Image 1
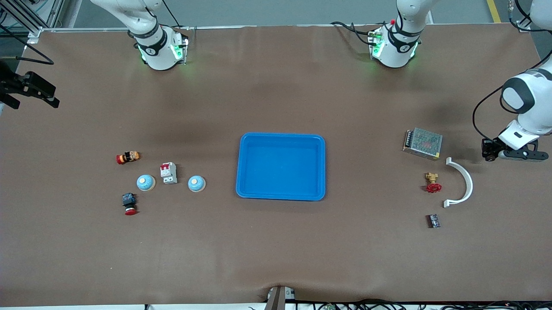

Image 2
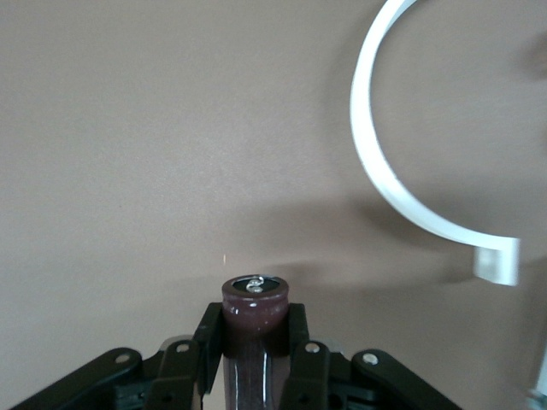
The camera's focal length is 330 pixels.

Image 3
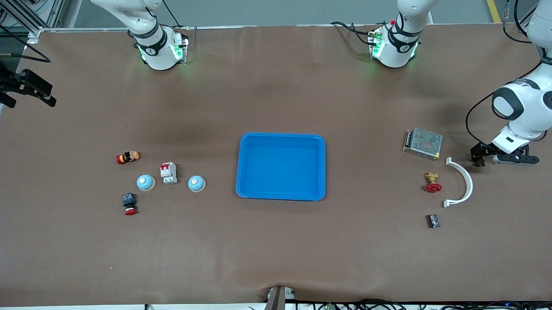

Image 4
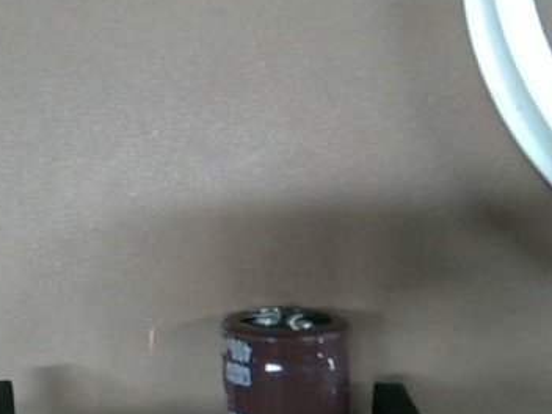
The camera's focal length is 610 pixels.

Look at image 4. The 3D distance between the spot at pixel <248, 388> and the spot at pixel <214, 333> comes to 3 centimetres.
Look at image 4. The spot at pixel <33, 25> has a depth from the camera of 16 centimetres.
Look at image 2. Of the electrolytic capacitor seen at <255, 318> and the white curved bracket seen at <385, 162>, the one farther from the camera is the white curved bracket.
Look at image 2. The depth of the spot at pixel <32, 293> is 23 centimetres.
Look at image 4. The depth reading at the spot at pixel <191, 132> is 16 centimetres.
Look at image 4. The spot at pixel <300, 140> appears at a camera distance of 16 centimetres.
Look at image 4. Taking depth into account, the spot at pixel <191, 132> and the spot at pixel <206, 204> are 2 centimetres apart.
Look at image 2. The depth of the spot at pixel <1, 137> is 22 centimetres.
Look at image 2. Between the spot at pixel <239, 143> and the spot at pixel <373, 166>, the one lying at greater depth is the spot at pixel <239, 143>.
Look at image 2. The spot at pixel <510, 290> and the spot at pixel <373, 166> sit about 11 centimetres from each other.
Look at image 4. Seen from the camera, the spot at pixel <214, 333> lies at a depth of 16 centimetres.
